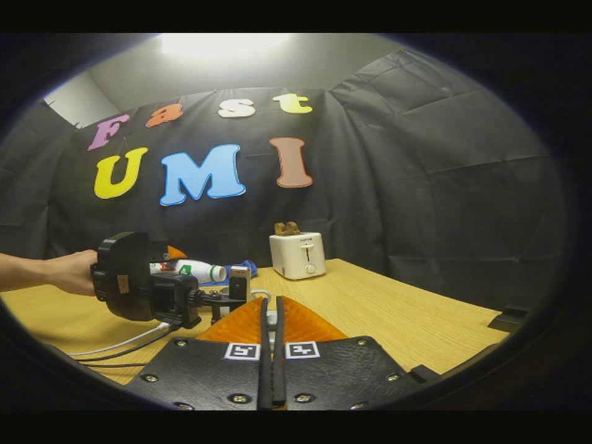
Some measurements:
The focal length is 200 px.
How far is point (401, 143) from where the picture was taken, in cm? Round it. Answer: ~60 centimetres
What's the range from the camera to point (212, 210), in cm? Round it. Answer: ~72 centimetres
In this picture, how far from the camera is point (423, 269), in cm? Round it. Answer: ~52 centimetres
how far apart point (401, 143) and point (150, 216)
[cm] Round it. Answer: ~107 centimetres
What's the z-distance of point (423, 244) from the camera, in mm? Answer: ~531 millimetres
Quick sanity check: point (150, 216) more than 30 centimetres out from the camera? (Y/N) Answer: Y
